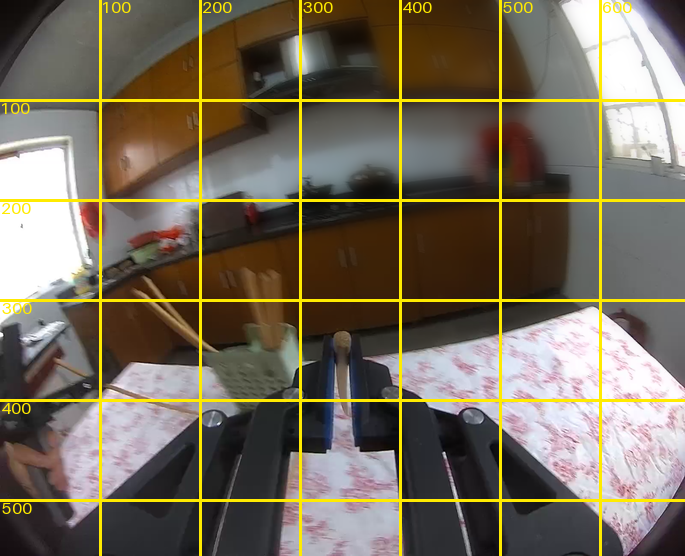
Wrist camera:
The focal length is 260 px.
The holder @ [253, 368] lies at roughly 0.31 metres from the camera.
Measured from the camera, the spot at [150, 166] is 1.48 metres away.
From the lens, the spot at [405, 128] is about 1.65 metres away.
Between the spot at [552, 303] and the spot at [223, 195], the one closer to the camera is the spot at [552, 303].
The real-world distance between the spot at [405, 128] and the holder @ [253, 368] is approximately 1.89 metres.
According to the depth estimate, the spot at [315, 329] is 1.63 metres from the camera.
